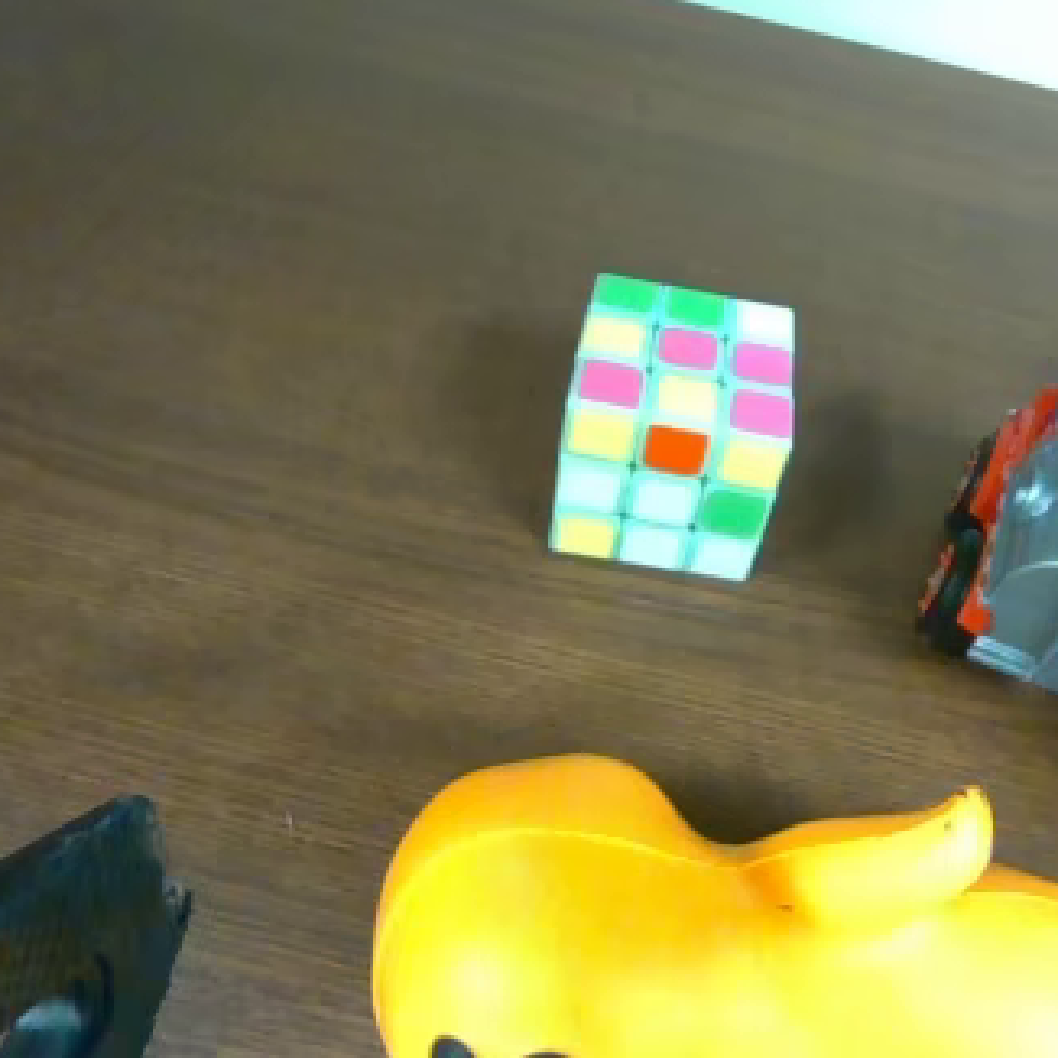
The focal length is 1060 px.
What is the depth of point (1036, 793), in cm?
26.3
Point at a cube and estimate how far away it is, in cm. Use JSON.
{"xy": [679, 381], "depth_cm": 26.3}
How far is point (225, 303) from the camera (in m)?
0.339
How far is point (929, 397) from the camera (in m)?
0.365
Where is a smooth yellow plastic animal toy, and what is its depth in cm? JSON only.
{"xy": [589, 933], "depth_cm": 15.8}
